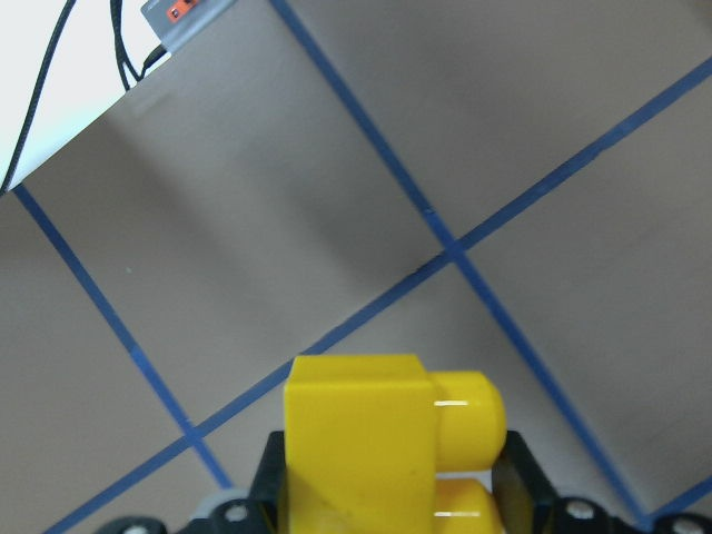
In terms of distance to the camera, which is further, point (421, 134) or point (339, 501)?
point (421, 134)

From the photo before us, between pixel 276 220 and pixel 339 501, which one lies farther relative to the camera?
pixel 276 220

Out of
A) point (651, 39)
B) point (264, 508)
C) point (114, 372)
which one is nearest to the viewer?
point (264, 508)

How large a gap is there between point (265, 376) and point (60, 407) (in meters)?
0.17

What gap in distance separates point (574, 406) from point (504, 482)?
0.924 feet

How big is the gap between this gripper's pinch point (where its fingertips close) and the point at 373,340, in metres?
0.24

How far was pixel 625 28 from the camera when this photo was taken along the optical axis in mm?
376

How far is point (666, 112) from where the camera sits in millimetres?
376

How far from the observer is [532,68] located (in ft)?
1.25

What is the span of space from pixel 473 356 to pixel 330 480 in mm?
280

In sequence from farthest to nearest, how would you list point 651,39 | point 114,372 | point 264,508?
point 114,372 → point 651,39 → point 264,508

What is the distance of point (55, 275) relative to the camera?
0.41 meters

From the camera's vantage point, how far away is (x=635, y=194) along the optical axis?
1.248ft

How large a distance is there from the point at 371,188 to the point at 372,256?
0.05m

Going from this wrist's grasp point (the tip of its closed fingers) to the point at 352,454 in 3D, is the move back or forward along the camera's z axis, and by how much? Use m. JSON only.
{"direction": "back", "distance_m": 0.030}

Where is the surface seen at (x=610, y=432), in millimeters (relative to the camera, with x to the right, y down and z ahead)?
(190, 123, 390)

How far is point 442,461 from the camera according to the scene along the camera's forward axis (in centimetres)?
13.8

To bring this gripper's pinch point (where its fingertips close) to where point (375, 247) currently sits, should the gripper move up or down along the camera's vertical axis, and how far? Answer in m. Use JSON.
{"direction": "up", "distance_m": 0.074}

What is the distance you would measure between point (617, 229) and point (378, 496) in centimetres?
32.5

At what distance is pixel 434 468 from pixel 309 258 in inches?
10.98

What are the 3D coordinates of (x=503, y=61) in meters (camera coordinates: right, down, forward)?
(0.107, -0.154, 0.383)

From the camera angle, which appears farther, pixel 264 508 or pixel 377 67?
pixel 377 67

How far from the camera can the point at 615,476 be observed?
39.0cm

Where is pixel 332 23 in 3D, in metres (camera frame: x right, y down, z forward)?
(-0.020, -0.186, 0.391)

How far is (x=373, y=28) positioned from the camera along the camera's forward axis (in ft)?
1.27

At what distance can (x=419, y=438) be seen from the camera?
0.430 ft

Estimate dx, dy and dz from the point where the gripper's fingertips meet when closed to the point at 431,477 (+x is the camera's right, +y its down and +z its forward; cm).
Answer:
(0.6, -0.4, -2.7)
